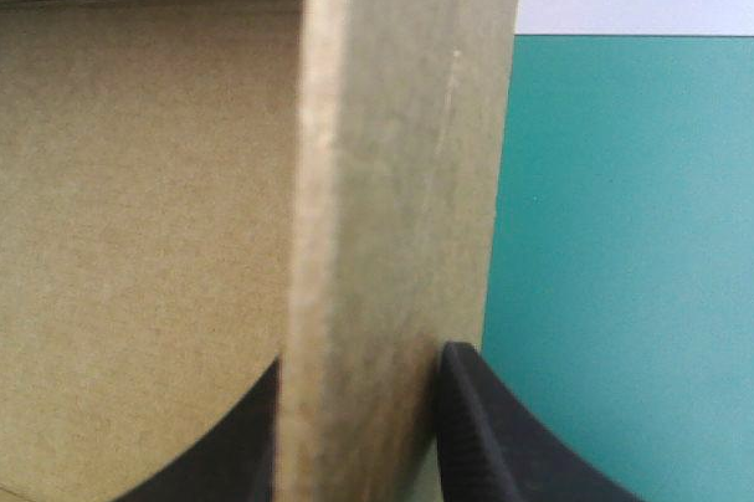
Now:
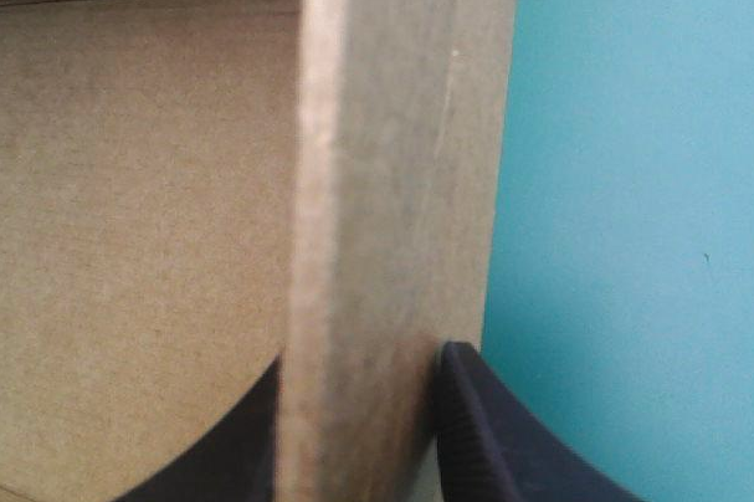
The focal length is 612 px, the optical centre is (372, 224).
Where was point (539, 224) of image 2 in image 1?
[667, 311]
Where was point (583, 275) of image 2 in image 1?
[708, 363]
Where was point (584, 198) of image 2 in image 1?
[712, 292]
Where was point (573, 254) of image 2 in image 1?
[699, 342]
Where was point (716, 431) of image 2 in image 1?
out of view
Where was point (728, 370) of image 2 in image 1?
out of view
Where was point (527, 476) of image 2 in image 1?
on the gripper
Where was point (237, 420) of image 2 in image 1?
on the gripper
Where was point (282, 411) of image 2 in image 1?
on the gripper
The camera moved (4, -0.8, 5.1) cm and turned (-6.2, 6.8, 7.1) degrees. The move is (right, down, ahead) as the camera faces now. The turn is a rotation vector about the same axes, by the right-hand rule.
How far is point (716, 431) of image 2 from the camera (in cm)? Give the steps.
Match in image 1: out of view, so can't triangulate
Depth ≈ 26.0 cm
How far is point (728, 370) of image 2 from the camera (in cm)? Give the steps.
Match in image 1: out of view, so can't triangulate
Depth ≈ 26.7 cm
